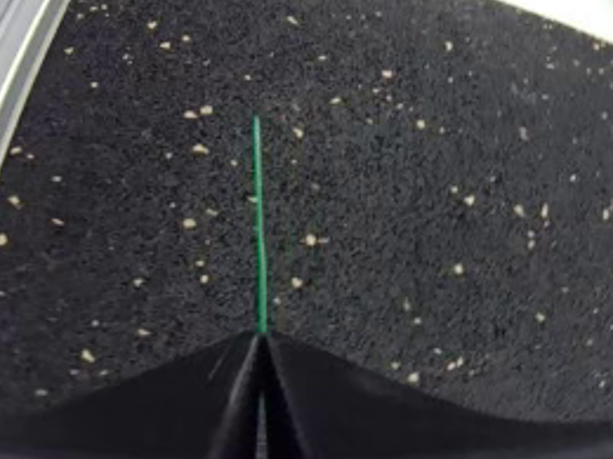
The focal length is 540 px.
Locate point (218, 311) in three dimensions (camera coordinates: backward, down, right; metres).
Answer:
(-0.232, 0.037, -0.039)

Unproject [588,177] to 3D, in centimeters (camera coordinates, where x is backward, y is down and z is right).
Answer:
(-30.2, -3.0, 17.7)

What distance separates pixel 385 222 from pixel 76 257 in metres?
0.148

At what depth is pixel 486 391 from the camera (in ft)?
0.799

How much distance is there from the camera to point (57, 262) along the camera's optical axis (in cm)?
22.5

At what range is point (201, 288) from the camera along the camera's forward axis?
0.235 metres

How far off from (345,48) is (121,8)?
134mm

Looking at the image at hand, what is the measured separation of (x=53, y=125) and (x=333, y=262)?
156mm

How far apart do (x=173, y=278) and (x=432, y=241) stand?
0.128 meters

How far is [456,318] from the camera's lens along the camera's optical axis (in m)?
0.253

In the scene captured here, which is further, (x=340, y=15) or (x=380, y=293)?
(x=340, y=15)

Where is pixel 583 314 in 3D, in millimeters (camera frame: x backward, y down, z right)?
(-269, 48, 155)

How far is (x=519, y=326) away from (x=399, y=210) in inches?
3.44

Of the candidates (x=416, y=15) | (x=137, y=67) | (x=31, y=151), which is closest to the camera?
(x=31, y=151)

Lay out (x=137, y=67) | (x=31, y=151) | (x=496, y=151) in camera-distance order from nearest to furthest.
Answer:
(x=31, y=151) → (x=137, y=67) → (x=496, y=151)

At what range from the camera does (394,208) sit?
0.878 ft

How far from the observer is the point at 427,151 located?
0.929ft

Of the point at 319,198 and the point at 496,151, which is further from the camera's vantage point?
the point at 496,151

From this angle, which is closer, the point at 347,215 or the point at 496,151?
the point at 347,215

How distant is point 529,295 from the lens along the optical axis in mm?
266

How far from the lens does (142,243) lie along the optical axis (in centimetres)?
23.6

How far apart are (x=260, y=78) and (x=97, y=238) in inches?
4.75

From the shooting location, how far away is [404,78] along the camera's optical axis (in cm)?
29.8
